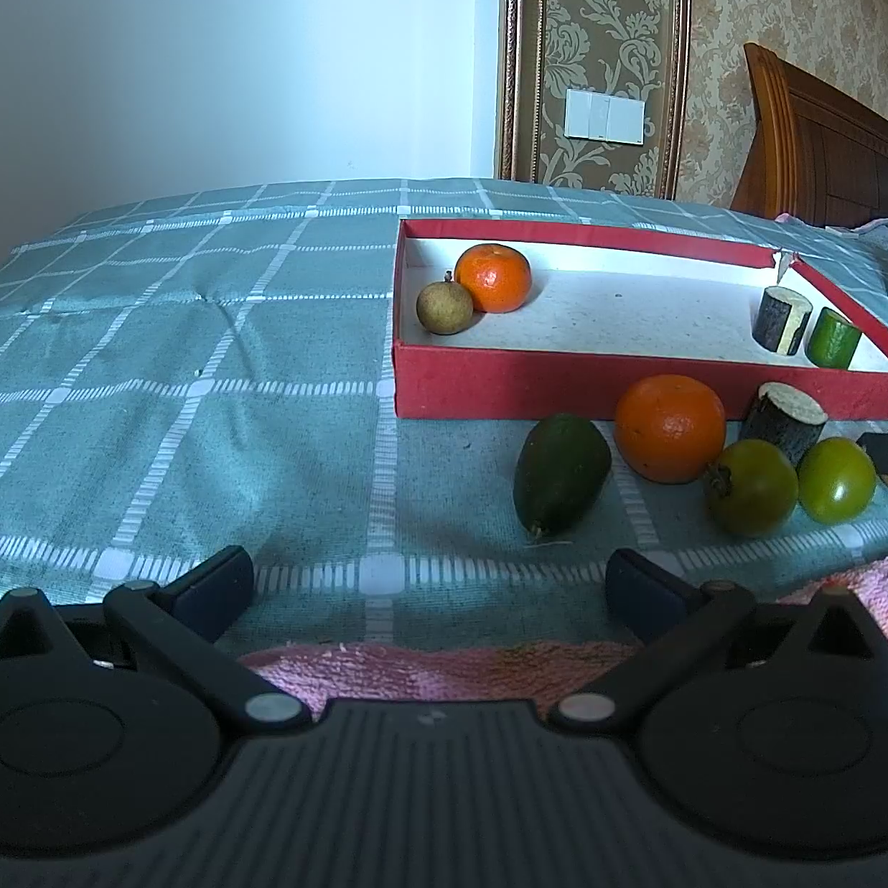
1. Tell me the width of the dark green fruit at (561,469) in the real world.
29 mm
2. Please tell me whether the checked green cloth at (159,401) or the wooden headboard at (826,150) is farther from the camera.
the wooden headboard
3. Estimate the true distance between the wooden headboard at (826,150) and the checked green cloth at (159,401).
1486 mm
